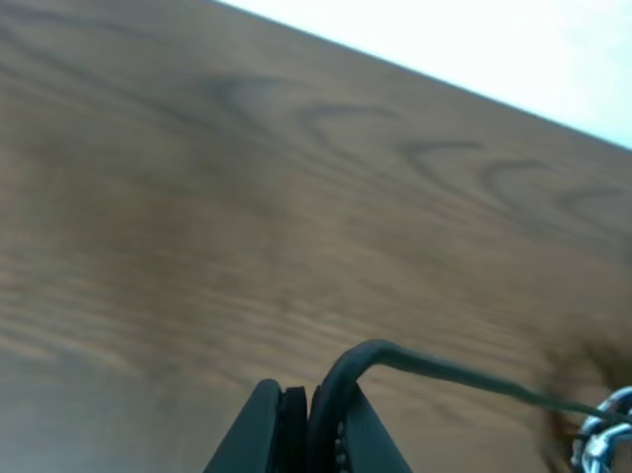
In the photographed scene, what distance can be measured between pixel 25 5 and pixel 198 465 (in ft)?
1.292

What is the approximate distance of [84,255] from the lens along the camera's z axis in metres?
0.386

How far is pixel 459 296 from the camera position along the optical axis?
49.7 cm

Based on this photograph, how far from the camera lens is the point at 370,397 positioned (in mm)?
434

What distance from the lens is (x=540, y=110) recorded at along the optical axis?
1.993ft

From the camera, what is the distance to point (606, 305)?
1.846ft

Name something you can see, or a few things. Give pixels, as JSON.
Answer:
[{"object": "black cable", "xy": [372, 352]}]

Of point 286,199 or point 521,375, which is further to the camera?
point 521,375

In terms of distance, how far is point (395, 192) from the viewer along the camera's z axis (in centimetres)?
50.7

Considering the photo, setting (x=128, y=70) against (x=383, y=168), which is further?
(x=383, y=168)

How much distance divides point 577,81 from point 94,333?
0.528 meters

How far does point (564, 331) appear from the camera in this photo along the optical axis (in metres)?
0.530

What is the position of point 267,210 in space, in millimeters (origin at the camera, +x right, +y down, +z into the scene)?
(-42, -22, 452)

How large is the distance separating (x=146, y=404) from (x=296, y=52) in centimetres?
34.9

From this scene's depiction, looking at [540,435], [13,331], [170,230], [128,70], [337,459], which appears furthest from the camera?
[540,435]

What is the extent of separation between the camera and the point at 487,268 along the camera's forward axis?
519 mm

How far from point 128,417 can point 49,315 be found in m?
0.090

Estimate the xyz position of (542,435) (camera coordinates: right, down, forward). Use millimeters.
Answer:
(206, 181, 483)
